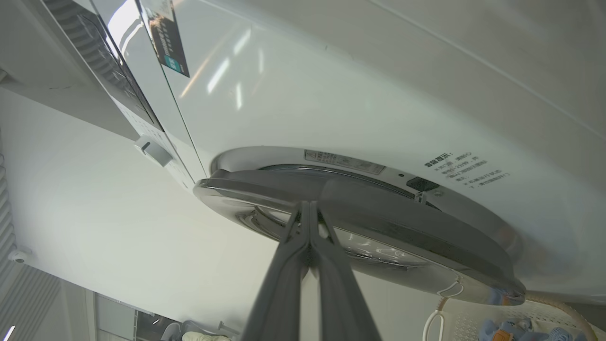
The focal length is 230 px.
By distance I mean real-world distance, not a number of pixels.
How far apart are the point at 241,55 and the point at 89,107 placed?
250.9 cm

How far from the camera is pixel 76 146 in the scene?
5.683 feet

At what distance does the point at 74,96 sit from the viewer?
1.958 m

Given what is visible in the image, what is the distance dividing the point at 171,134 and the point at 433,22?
0.949 feet

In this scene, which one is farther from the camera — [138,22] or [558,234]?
[558,234]

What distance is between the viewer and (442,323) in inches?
19.62

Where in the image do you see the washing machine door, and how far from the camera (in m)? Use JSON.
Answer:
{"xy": [378, 213], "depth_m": 0.177}

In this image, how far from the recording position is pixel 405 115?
0.136 metres

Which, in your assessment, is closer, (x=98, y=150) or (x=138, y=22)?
(x=138, y=22)

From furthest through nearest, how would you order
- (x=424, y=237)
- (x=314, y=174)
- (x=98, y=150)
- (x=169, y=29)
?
(x=98, y=150), (x=314, y=174), (x=424, y=237), (x=169, y=29)

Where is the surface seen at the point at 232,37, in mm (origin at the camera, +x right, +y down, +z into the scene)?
(-42, -79, 136)

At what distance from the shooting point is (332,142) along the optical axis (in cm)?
18.0

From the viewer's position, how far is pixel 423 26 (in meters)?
0.134

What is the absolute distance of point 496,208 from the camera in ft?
0.577

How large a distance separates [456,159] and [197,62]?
0.613ft

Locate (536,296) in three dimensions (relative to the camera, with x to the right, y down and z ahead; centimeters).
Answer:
(38.1, 20.5, 36.3)

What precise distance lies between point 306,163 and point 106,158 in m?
2.145

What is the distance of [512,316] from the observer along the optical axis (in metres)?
0.435
